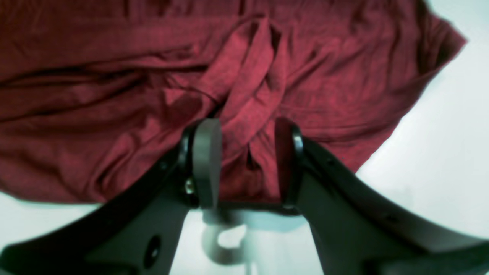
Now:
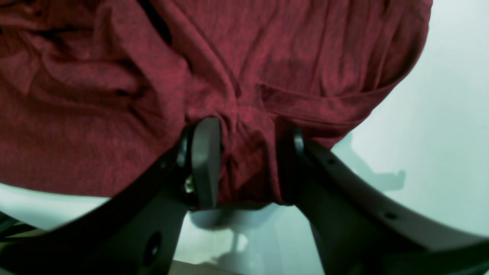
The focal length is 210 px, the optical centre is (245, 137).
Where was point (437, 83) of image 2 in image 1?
out of view
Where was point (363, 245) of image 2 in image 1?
on the gripper
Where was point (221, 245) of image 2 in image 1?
out of view
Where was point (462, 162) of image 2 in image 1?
out of view
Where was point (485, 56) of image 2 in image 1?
out of view
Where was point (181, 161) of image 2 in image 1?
on the gripper
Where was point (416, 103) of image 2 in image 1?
out of view
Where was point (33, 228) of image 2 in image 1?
out of view
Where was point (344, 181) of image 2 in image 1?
on the gripper
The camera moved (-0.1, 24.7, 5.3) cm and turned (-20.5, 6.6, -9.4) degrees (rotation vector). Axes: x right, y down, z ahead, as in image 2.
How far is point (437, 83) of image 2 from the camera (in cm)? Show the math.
In image 1: out of view, so can't triangulate
Depth ≈ 15.0 cm
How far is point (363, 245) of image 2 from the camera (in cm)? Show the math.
In image 1: it moves with the camera, so can't triangulate
Depth ≈ 5.5 cm
